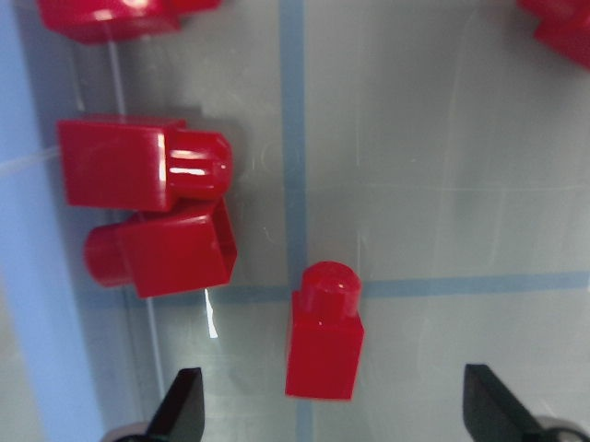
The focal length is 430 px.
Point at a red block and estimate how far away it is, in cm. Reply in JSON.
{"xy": [326, 331], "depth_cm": 17.9}
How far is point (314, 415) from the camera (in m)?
0.240
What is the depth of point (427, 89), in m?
0.183
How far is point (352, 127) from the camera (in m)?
0.187
